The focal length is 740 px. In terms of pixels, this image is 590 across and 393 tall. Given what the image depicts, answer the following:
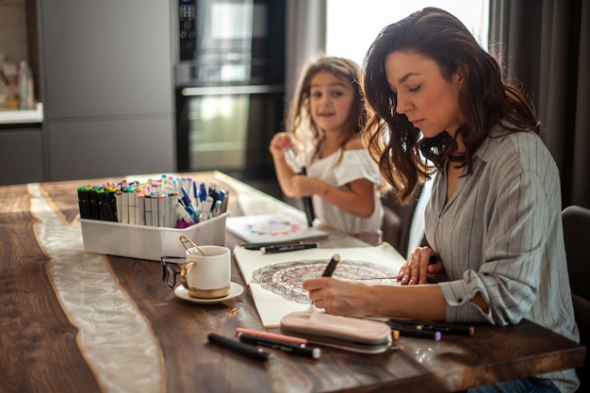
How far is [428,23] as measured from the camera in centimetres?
146

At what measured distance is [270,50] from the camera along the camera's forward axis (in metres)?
4.32

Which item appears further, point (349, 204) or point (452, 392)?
point (349, 204)

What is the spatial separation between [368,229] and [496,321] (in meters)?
1.22

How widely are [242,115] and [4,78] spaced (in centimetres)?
132

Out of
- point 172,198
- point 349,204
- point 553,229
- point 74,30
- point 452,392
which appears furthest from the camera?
point 74,30

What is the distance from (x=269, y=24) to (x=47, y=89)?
1311mm

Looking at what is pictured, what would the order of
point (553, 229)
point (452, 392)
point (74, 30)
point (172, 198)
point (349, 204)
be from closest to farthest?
point (452, 392), point (553, 229), point (172, 198), point (349, 204), point (74, 30)

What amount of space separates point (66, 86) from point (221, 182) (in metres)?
1.53

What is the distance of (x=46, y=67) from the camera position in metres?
3.74

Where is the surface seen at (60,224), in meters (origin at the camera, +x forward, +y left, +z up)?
(2.05, 0.65, -0.08)

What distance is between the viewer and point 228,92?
4188 mm

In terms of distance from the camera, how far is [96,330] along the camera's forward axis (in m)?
1.27

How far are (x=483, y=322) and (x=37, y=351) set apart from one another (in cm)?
74

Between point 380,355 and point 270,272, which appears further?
point 270,272

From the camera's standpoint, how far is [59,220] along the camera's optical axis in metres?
2.11

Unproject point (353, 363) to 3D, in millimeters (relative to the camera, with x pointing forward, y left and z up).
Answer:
(1109, -89, -252)

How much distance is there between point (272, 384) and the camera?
105 cm

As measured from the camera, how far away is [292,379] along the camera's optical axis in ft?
3.48

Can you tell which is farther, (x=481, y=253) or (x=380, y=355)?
(x=481, y=253)

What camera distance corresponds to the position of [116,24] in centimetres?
384

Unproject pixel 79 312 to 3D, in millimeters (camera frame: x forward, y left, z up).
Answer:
(1355, 397, -214)

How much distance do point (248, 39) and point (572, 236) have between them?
287 centimetres
